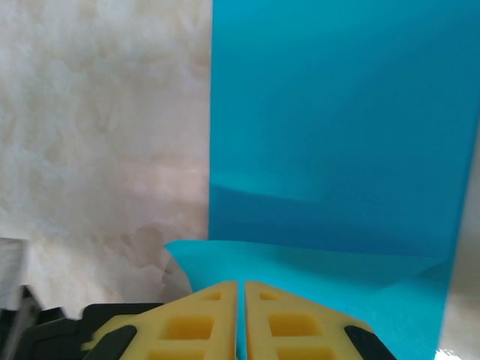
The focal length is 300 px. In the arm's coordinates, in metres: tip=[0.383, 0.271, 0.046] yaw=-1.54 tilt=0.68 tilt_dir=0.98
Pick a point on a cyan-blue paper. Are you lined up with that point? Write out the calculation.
Cyan-blue paper: at (395, 292)
Spot straight below the gripper: (288, 261)
Error right in the image ≈ 0.040 m
Error up in the image ≈ -0.004 m
Image right, in the arm's axes = (cos(yaw), sin(yaw)) = (cos(-1.54), sin(-1.54)) = (0.031, -1.000)
Image up, in the arm's axes = (-sin(yaw), cos(yaw)) = (1.000, 0.031)
Move = error right × image right + error up × image up = 0.040 × (0.031, -1.000) + (-0.004) × (1.000, 0.031) = (-0.003, -0.040) m
Target = tip + move = (0.383, 0.271) + (-0.003, -0.040) = (0.380, 0.231) m
Length of the move = √((-0.003)² + (-0.040)²) = 0.040 m
Lined up (within 0.02 m)? 0.040 ≥ 0.02, so no
